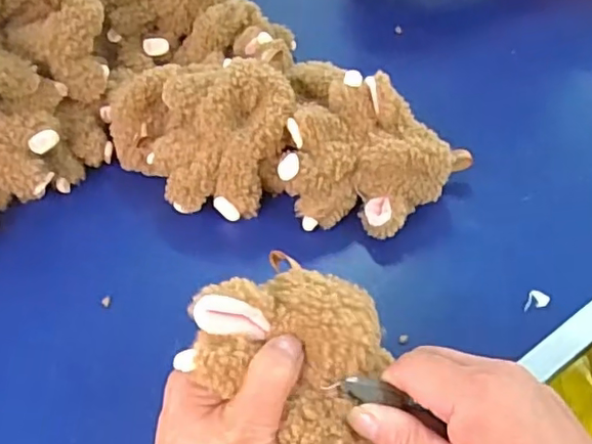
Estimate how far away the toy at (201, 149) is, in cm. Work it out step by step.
Endpoints: (107, 112), (292, 112)
Actual span ≈ 14.7 cm
Span in the image = 292 - 107 = 185 px
Focal length ≈ 610 px
Distance = focal length × actual span / span in the image = 610 × 14.7 / 185 = 48.5 cm
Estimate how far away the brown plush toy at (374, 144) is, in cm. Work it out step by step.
Endpoints: (301, 225), (413, 114)
Actual span ≈ 11.9 cm
Span in the image = √((413 - 301)² + (225 - 114)²) = 158 px
Distance = focal length × actual span / span in the image = 610 × 11.9 / 158 = 45.9 cm
